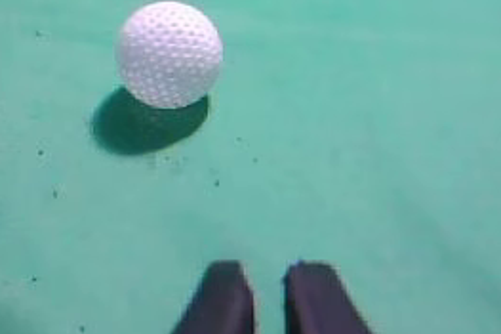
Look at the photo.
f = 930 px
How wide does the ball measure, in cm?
Approx. 3.7 cm
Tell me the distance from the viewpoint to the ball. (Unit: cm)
Approx. 32.8 cm
